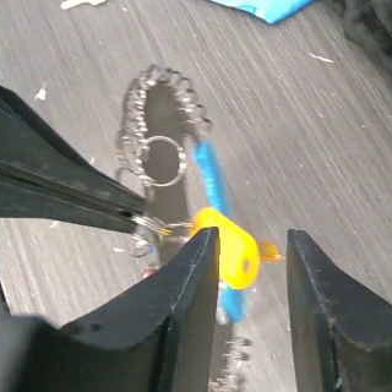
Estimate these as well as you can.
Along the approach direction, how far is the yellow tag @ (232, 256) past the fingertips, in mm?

Looks like 8 mm.

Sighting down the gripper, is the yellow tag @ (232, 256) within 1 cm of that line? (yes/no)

No

